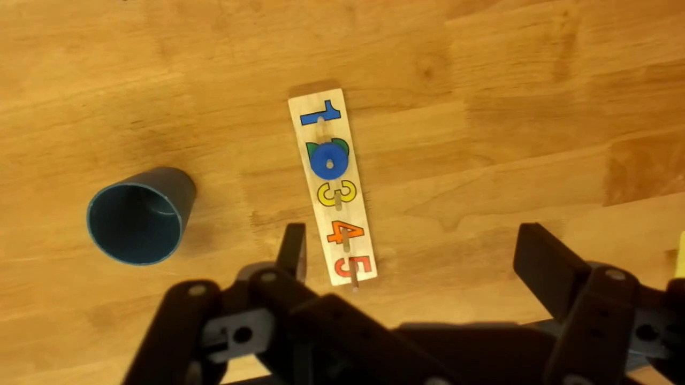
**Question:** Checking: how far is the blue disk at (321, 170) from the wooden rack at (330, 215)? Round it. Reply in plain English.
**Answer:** About 5 cm, straight-line.

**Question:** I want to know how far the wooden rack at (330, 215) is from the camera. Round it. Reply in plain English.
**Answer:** Its depth is about 41 cm.

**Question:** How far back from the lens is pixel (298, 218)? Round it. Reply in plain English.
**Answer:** About 42 cm from the camera.

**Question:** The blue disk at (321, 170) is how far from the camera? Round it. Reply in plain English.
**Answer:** 38 cm.

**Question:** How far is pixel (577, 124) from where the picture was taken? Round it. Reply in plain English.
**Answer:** Close to 40 cm.

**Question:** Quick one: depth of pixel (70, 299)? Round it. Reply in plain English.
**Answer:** It's about 43 cm away.

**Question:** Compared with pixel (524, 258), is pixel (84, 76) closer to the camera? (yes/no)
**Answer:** No.

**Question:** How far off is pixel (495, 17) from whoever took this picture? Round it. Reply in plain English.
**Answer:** 36 cm from the camera.

